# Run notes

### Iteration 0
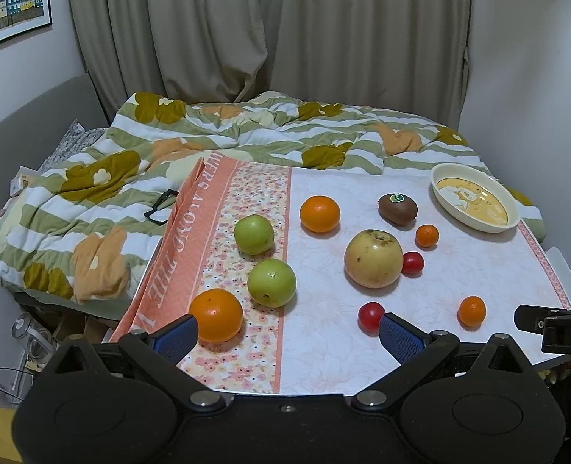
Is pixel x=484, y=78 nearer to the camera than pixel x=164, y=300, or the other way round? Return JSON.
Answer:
{"answer": "pixel x=164, y=300"}
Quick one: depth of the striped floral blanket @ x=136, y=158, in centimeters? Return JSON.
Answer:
{"answer_cm": 91.1}
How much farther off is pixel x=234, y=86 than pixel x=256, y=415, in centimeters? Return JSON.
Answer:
{"answer_cm": 130.0}
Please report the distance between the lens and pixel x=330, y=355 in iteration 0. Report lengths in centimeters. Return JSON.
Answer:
{"answer_cm": 27.2}
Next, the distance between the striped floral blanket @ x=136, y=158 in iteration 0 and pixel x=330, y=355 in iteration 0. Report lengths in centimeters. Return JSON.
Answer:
{"answer_cm": 95.9}

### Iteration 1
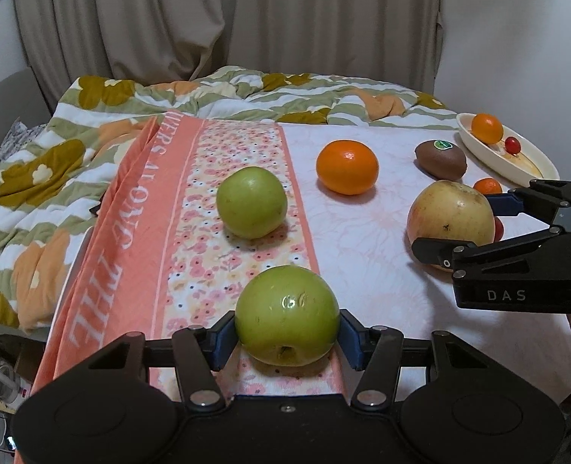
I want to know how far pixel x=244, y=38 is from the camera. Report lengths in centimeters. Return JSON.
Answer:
{"answer_cm": 111.9}

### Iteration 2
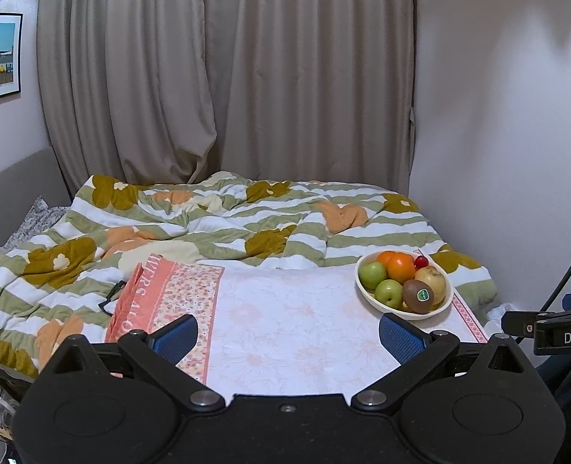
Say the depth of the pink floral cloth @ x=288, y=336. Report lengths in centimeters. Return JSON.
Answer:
{"answer_cm": 42.0}
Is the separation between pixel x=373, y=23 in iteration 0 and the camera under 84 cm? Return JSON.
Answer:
{"answer": false}
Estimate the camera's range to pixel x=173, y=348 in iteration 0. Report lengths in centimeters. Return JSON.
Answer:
{"answer_cm": 11.3}
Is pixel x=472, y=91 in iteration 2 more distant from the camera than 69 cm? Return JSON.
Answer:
{"answer": true}
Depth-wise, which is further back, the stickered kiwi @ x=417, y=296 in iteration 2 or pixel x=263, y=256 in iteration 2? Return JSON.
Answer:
{"answer": "pixel x=263, y=256 in iteration 2"}
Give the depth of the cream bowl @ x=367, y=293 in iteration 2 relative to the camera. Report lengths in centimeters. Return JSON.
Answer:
{"answer_cm": 45.9}
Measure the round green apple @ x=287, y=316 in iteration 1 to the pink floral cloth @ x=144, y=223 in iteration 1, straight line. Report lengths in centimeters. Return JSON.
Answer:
{"answer_cm": 17.4}
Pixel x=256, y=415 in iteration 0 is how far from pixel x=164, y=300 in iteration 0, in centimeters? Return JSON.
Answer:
{"answer_cm": 29.9}
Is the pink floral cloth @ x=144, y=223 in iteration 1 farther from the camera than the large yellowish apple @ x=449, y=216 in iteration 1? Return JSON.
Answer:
{"answer": true}
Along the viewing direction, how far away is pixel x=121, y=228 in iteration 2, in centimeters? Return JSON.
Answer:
{"answer_cm": 96.4}
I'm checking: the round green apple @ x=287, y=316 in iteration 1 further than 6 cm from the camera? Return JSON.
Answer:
{"answer": true}
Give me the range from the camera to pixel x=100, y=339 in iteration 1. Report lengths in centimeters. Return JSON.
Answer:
{"answer_cm": 14.2}
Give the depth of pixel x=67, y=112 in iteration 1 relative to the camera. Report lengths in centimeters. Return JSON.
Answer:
{"answer_cm": 71.7}
